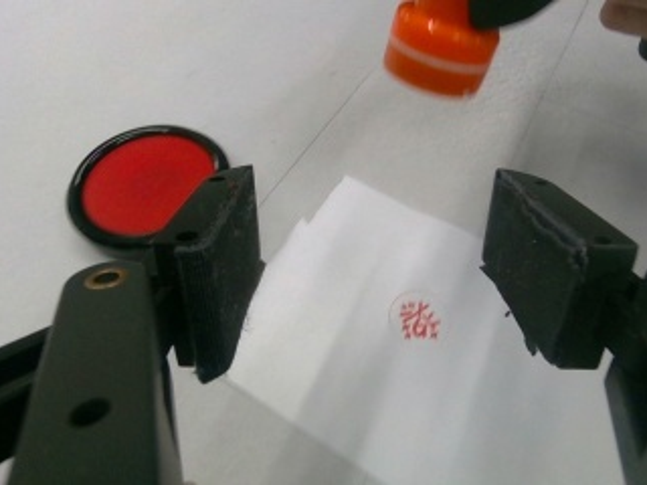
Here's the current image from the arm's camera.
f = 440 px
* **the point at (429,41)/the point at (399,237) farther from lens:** the point at (399,237)
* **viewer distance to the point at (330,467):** 143 mm
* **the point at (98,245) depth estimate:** 177 mm
